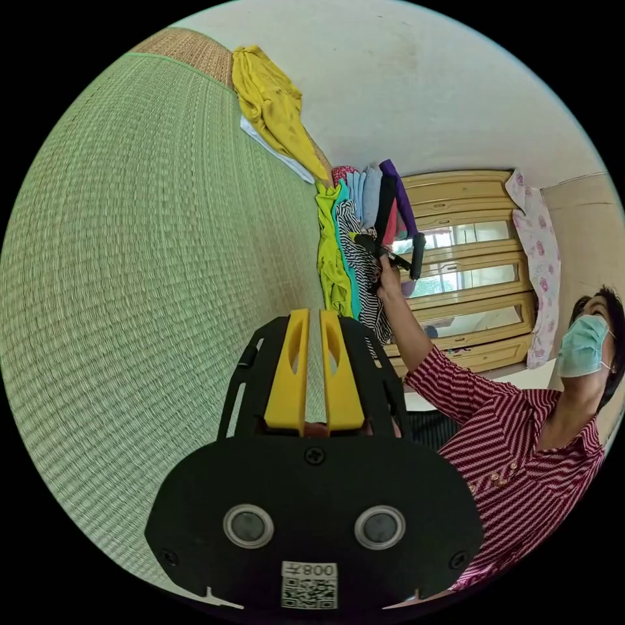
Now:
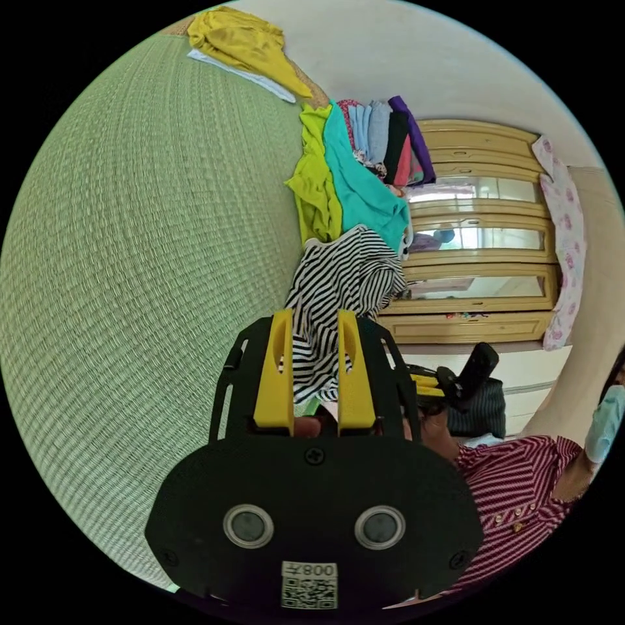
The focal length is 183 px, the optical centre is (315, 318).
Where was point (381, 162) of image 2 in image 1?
[372, 226]
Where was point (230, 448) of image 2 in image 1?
on the gripper
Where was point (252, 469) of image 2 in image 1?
on the gripper
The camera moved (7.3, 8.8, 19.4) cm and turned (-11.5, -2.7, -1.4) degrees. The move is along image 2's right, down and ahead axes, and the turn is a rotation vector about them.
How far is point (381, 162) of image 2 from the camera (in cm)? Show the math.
Same point in image 1: (372, 226)
Lens distortion: too large to triangulate
Estimated depth: about 76.5 cm
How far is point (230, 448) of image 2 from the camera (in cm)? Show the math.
Same point in image 1: it moves with the camera, so can't triangulate
Estimated depth: about 4.7 cm
